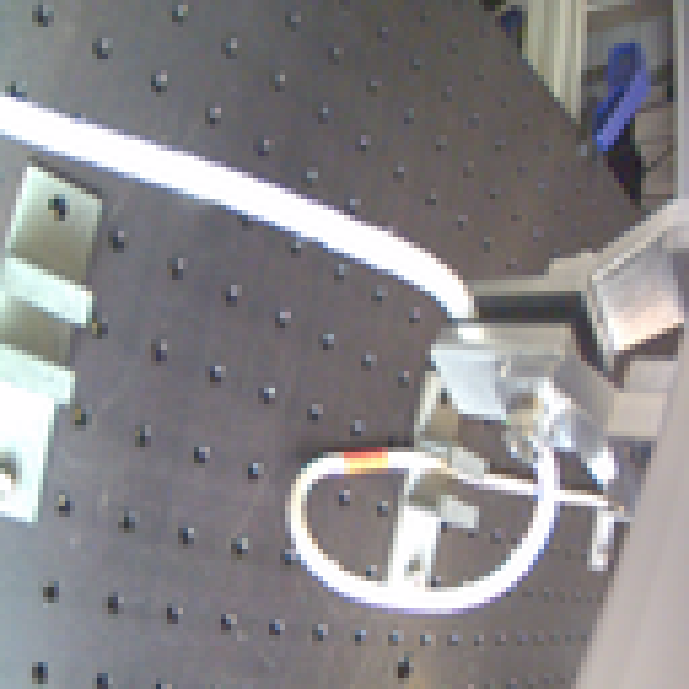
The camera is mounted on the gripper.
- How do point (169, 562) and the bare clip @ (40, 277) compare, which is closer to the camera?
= bare clip @ (40, 277)
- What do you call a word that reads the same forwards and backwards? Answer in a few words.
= A palindrome
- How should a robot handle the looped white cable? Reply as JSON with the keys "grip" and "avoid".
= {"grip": "hold it gently along a free stretch of the loop", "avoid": "kinking it or pulling hard where it is attached"}
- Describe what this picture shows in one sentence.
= White cabling and silvery metal brackets sit on a dark board covered in a regular grid of holes, with a blue object in the background at the upper right.
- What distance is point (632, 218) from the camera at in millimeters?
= 462
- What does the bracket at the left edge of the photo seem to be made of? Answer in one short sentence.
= It seems to be made of metal.
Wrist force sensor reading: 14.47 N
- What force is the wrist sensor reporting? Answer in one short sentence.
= The wrist sensor is reporting 14.47 N.
